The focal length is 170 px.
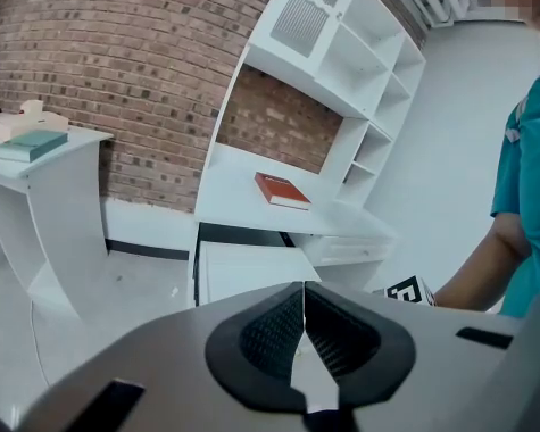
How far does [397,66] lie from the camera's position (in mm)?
754

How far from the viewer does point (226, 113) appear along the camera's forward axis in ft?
2.728

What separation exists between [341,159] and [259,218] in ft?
2.365

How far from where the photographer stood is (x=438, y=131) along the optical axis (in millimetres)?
639

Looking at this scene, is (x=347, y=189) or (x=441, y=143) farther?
(x=347, y=189)

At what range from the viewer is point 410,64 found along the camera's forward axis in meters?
0.666

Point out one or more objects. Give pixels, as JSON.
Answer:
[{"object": "drawer", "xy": [239, 267]}]

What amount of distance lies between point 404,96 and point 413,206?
0.740 meters

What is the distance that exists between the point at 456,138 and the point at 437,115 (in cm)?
20.5

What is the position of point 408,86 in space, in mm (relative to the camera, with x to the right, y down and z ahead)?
(880, -852, 715)

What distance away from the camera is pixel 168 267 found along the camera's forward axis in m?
1.098

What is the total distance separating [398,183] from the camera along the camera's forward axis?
0.888 metres

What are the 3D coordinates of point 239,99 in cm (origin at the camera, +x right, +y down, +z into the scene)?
(-18.3, -61.1, 80.6)

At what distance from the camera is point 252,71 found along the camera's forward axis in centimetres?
73.5

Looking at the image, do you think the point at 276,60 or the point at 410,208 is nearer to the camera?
the point at 276,60

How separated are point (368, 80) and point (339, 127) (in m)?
0.372

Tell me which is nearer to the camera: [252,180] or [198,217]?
[198,217]

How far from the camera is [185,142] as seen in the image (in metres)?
0.864
